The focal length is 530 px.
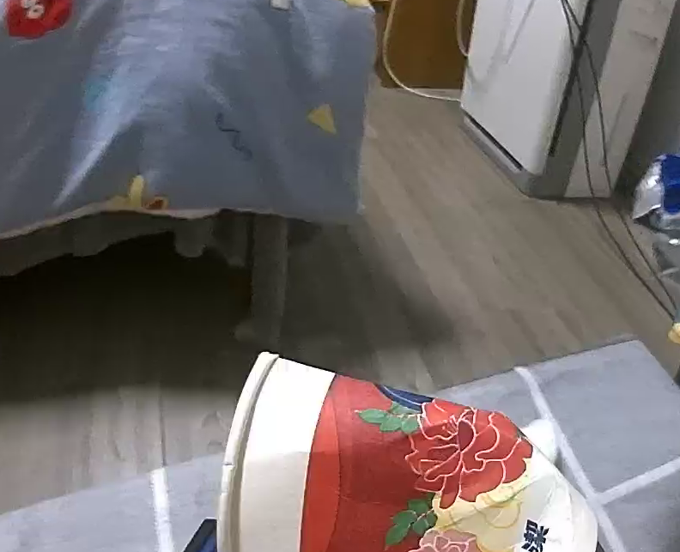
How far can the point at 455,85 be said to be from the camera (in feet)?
4.987

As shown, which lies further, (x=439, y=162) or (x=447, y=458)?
(x=439, y=162)

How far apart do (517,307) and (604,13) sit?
571 mm

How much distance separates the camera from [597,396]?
0.331 m

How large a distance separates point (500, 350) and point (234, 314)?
1.203 ft

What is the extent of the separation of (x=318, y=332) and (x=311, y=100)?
0.310 meters

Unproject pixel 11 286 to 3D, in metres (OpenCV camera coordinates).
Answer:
(-0.558, -0.012, 0.777)

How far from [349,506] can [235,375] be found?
0.563 meters

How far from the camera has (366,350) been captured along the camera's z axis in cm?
67.8

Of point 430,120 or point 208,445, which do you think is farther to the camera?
point 430,120

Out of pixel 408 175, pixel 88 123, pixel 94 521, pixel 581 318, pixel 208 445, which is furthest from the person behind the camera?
pixel 408 175

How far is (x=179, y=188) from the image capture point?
1.653 feet

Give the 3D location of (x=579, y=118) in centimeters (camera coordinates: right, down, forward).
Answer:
(44.5, -32.5, 92.0)

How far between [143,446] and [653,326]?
766 millimetres

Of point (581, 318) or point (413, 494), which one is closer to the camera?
point (413, 494)

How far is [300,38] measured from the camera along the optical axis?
0.504 meters

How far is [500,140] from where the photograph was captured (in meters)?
1.113

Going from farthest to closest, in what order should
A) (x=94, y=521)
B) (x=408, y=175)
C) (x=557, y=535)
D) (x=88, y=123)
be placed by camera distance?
(x=408, y=175), (x=88, y=123), (x=94, y=521), (x=557, y=535)

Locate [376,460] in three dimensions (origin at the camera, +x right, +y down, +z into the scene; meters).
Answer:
(0.007, 0.036, 0.100)

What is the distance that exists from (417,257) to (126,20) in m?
0.564

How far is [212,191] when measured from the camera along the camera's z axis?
1.708ft

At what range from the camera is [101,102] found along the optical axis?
0.477 meters

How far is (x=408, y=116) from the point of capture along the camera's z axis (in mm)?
1333
